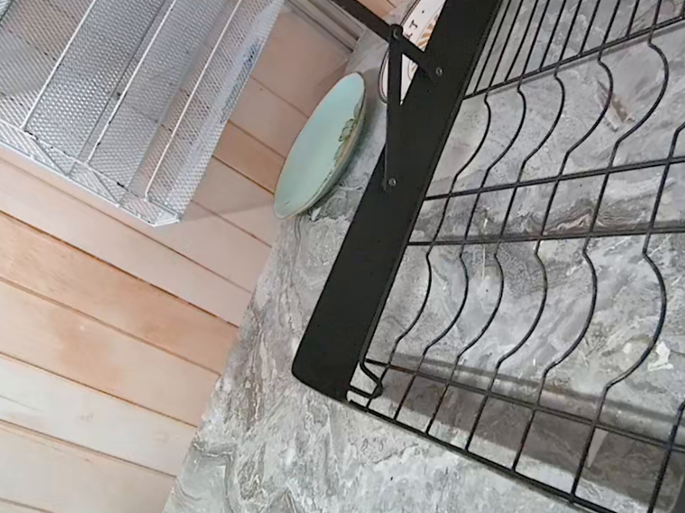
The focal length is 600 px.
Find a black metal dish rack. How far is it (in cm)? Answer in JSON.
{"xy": [565, 293], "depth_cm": 34.5}
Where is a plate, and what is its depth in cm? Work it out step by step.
Location: (305, 182)
Edge pixels: (285, 217), (361, 78)
Size in the image = √((361 − 285)² + (217 − 78)²) = 158 px
Actual size ≈ 19.4 cm
Depth = focal length × actual size ÷ size in the image = 600 × 19.4 ÷ 158 = 73.7 cm
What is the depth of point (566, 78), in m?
0.44
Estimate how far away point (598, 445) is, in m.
0.29
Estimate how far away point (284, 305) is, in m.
0.68
